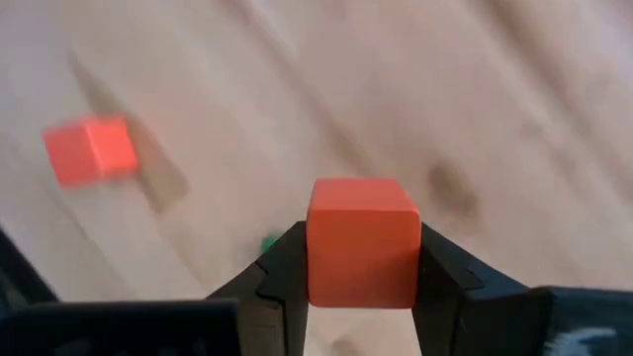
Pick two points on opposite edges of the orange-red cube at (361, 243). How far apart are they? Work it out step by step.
Physical size ~ 3.0 cm
Opposite edges: (307, 243), (420, 243)
Size in the image = 420 - 307 = 113 px
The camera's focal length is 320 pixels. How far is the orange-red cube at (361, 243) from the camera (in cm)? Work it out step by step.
Depth = focal length * physical size / size in the image = 320 * 3.0 / 113 = 8.5 cm
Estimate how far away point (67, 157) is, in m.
0.173
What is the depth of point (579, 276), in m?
0.168
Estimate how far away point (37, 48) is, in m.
0.200
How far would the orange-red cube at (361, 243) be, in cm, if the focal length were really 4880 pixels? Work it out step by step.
Depth = focal length * physical size / size in the image = 4880 * 3.0 / 113 = 129.6 cm
